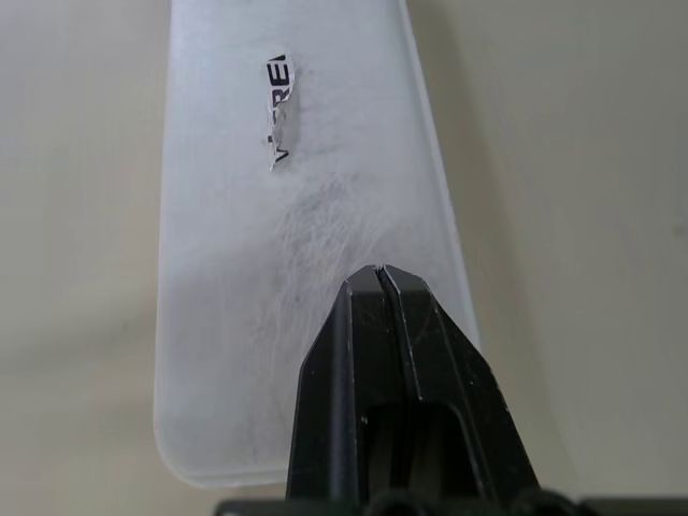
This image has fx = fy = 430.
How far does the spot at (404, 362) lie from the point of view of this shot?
6.5 cm
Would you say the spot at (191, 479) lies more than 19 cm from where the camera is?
no
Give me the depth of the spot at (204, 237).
11.7 cm
